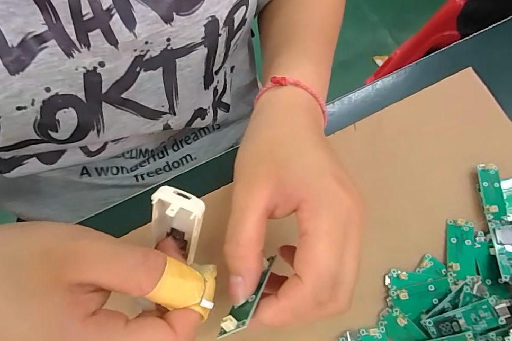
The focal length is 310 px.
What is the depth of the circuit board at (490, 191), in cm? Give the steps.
Endpoints: (484, 164), (495, 224)
Real size ~ 5.0 cm
Size in pixels = sqrt((495 - 484)**2 + (224 - 164)**2) = 61 px
Depth = focal length * real size / size in pixels = 310 * 5.0 / 61 = 25.4 cm
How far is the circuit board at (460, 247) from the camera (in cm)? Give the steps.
Endpoints: (459, 220), (461, 280)
Real size ~ 4.7 cm
Size in pixels = sqrt((461 - 459)**2 + (280 - 220)**2) = 60 px
Depth = focal length * real size / size in pixels = 310 * 4.7 / 60 = 24.3 cm
